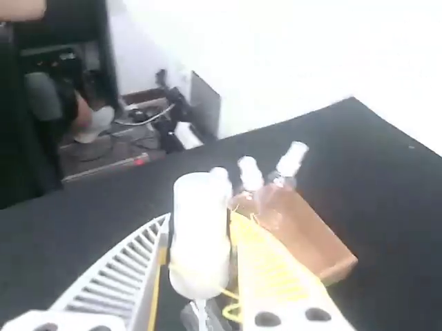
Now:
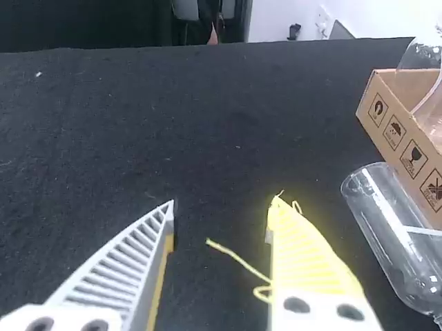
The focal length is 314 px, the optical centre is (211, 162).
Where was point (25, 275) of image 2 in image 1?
out of view
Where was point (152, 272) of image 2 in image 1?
on the gripper
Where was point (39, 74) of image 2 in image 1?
out of view
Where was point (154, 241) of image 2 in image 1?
on the gripper
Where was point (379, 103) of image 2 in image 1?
hidden
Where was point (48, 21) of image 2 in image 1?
out of view
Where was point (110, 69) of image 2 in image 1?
out of view
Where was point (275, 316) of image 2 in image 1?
on the gripper
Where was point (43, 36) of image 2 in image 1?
out of view
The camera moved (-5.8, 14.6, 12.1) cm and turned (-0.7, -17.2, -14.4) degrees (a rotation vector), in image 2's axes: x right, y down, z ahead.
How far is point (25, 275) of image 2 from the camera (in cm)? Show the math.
In image 1: out of view, so can't triangulate
Estimated depth ≈ 21.3 cm
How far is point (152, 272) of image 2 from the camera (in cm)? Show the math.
In image 1: it moves with the camera, so can't triangulate
Estimated depth ≈ 9.5 cm
